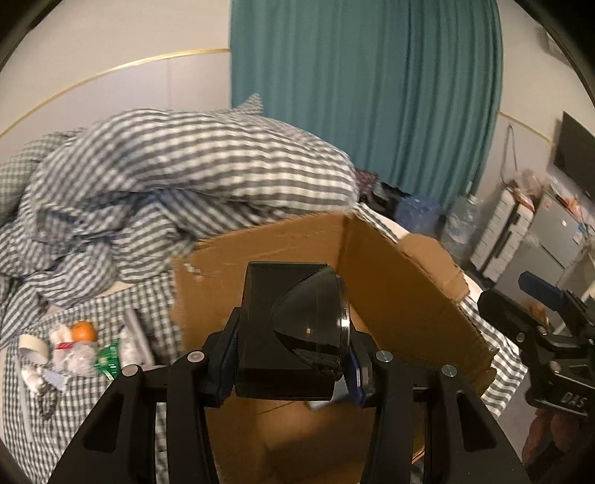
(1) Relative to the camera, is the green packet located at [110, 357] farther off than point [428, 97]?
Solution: No.
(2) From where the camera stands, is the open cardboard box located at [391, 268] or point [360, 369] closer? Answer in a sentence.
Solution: Point [360, 369] sits closer.
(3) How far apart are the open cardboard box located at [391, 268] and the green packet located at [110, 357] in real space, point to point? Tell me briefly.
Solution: Looks like 43.1 centimeters.
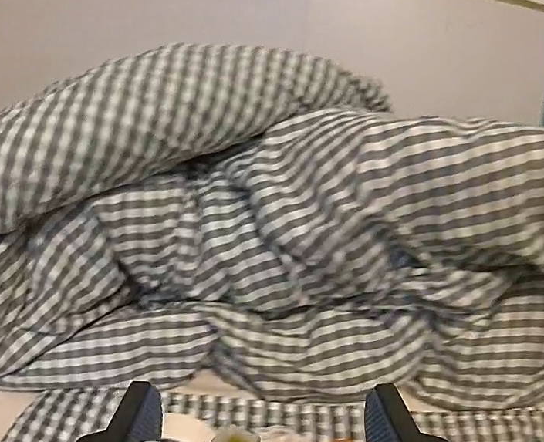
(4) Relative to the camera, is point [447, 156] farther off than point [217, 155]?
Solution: No.
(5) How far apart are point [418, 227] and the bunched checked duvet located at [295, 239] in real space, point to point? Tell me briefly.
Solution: Looks like 12.5 centimeters.
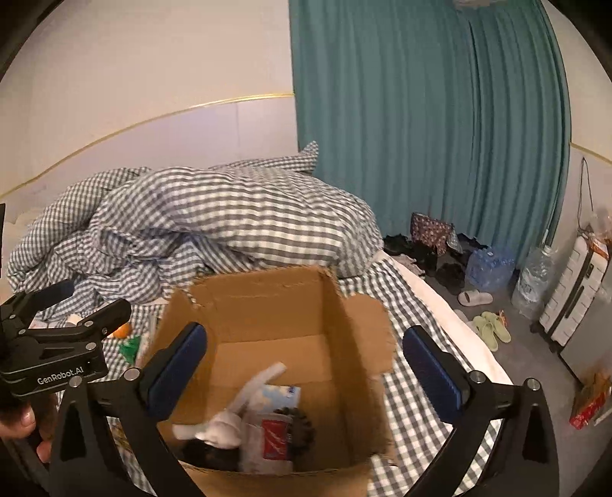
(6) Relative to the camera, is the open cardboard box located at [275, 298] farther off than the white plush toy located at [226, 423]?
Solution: Yes.
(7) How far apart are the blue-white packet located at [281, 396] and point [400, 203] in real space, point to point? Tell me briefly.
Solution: Looks like 173.8 centimeters.
